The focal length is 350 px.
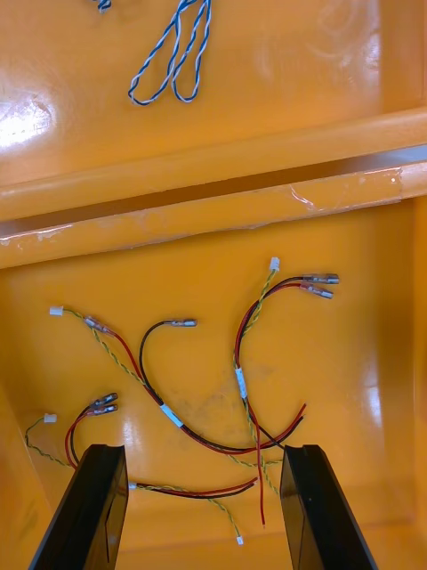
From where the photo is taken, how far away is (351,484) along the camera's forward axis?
27.9 centimetres

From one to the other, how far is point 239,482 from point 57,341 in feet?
0.590

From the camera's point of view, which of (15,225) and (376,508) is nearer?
(15,225)

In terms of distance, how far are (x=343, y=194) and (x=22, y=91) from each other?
18.9 cm

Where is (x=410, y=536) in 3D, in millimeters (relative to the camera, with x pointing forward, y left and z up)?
(281, -165, -203)

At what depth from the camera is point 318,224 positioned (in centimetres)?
22.2

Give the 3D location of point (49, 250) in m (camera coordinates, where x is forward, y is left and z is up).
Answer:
(0.163, 0.073, 0.016)

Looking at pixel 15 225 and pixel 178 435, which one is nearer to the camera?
pixel 15 225

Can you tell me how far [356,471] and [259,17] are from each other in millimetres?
319

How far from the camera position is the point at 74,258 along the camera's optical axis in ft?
0.755

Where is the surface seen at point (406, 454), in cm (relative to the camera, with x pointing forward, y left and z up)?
(27.0, -15.6, -13.2)

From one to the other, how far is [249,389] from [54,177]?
0.613 ft

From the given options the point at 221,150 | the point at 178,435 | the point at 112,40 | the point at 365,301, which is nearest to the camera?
the point at 221,150

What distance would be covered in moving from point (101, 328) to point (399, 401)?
0.222m

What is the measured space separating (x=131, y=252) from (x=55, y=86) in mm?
105

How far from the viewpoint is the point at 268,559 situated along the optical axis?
283mm

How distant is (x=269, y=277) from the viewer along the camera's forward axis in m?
0.231

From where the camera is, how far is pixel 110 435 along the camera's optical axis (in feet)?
0.880

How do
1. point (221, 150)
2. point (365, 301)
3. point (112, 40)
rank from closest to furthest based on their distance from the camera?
point (221, 150) → point (112, 40) → point (365, 301)

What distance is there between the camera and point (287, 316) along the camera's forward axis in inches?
9.40

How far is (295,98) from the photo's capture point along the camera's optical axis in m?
0.201

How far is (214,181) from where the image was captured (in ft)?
0.504
